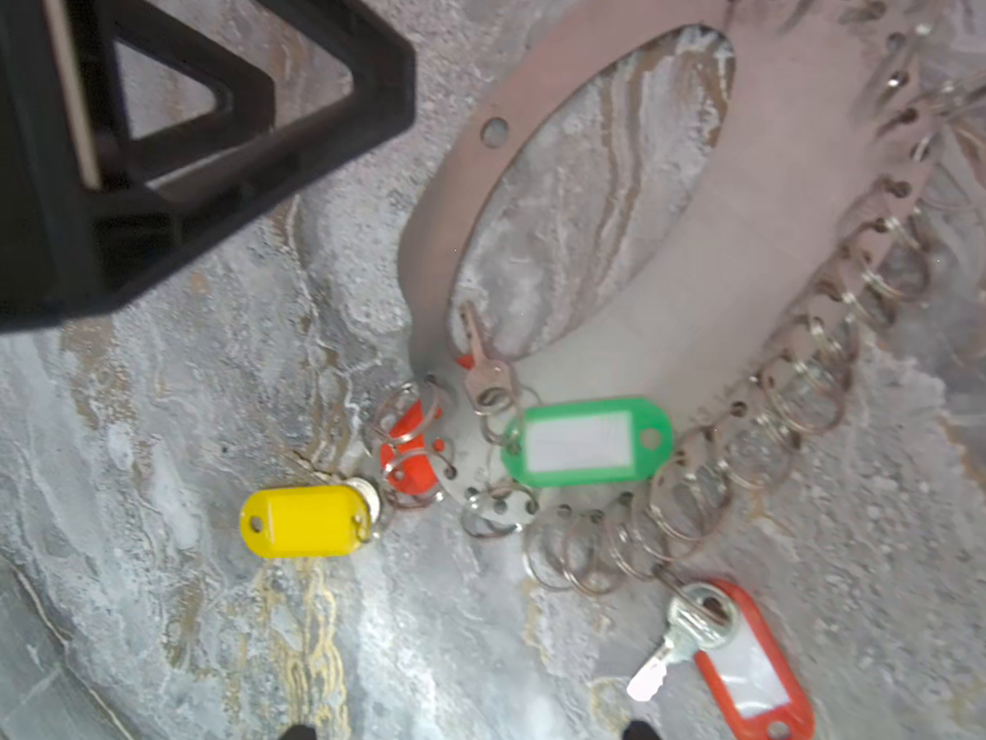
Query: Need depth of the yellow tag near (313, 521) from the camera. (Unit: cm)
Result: 19 cm, roughly.
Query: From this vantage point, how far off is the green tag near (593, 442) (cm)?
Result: 16 cm.
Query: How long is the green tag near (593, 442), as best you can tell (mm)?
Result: close to 49 mm
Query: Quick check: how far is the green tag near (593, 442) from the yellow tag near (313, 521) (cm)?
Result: 9 cm
